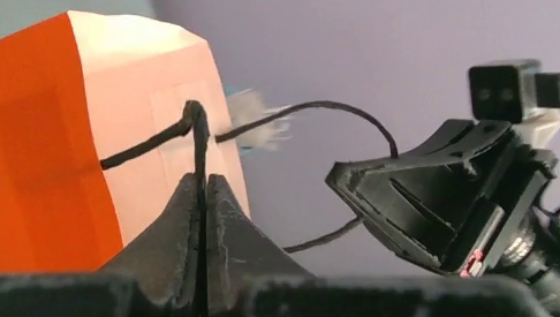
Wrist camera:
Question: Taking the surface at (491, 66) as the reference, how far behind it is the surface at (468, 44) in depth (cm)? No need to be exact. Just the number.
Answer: 42

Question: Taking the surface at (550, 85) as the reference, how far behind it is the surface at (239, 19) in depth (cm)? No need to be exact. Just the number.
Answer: 58

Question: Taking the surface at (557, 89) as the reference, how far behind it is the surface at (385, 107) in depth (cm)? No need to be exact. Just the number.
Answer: 50

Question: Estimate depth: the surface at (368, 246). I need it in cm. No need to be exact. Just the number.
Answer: 90

